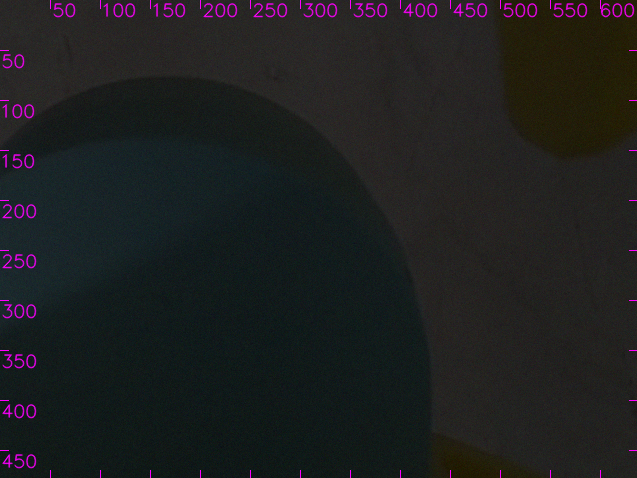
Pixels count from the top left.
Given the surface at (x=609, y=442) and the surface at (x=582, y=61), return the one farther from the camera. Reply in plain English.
The surface at (x=609, y=442).
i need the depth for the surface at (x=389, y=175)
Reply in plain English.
Approximately 32.3cm.
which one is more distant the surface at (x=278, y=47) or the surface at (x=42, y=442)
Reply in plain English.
the surface at (x=278, y=47)
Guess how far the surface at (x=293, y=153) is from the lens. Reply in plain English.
Depth: 6.7cm.
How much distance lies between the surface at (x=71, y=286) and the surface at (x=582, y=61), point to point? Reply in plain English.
Close to 4.3cm.
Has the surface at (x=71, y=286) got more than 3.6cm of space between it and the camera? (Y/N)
Y
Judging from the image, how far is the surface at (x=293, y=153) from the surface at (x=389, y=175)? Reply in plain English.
Estimated: 25.8cm.
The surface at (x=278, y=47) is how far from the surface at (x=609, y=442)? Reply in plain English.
Approximately 16.8cm.
